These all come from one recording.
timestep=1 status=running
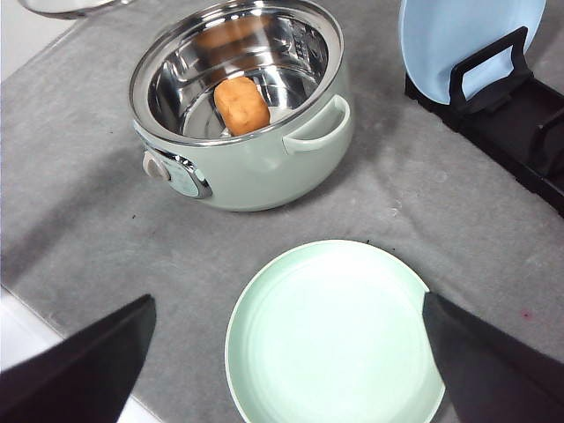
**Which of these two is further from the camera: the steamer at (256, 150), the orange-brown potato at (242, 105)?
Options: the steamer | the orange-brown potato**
the orange-brown potato

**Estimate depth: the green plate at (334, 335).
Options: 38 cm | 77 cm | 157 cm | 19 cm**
38 cm

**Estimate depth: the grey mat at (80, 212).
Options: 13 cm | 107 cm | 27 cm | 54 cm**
54 cm

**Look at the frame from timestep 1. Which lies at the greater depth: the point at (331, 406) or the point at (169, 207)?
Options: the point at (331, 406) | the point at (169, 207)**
the point at (169, 207)

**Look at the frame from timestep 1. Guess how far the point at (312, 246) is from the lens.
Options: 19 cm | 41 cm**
41 cm

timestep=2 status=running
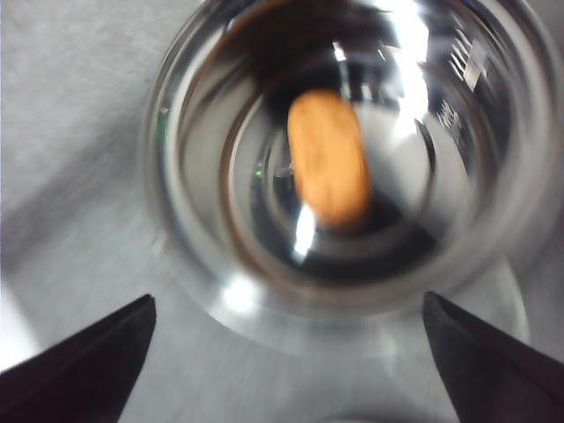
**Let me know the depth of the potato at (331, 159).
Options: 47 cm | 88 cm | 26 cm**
26 cm

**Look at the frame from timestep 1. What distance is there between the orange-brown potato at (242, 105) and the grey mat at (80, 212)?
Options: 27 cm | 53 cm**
27 cm

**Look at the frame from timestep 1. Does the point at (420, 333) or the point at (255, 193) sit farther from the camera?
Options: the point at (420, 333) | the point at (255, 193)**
the point at (255, 193)

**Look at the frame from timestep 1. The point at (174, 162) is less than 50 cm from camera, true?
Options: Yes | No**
Yes

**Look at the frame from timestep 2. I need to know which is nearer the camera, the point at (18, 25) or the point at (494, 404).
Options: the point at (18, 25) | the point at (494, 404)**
the point at (494, 404)

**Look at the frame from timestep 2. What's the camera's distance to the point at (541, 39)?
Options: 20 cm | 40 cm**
20 cm

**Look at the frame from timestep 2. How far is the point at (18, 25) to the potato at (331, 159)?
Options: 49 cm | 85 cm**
49 cm

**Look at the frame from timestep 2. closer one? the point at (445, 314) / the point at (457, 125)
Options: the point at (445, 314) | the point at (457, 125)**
the point at (445, 314)

